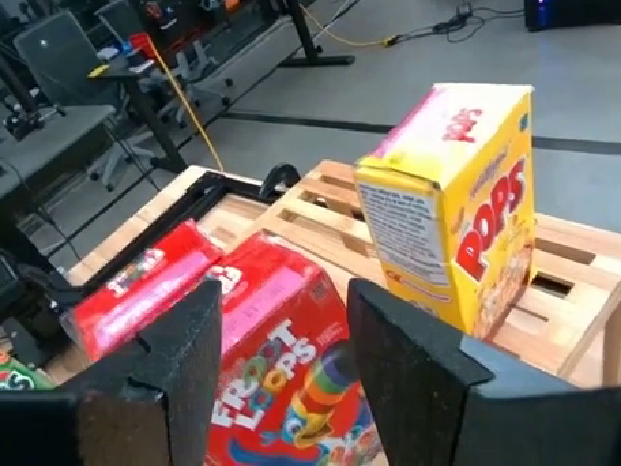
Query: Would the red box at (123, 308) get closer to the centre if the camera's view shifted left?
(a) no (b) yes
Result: b
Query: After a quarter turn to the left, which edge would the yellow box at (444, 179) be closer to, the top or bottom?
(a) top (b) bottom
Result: a
